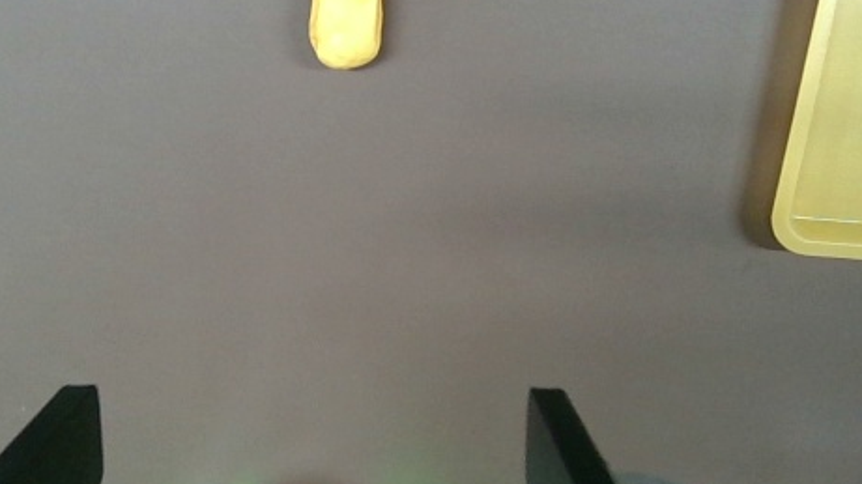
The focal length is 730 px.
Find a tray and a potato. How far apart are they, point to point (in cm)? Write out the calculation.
Tray: at (859, 247), depth ≈ 60.6 cm
Potato: at (350, 8), depth ≈ 55.7 cm
Offset in the image plane ≈ 46.8 cm
Depth offset = 60.6 - 55.7 = 4.9 cm
Total distance = sqrt(offset in the image plane^2 + depth offset^2) = sqrt(46.8^2 + 4.9^2) = 47.1 cm
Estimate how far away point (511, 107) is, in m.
0.61
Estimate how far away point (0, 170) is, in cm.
64.5
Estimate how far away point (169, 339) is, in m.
0.68
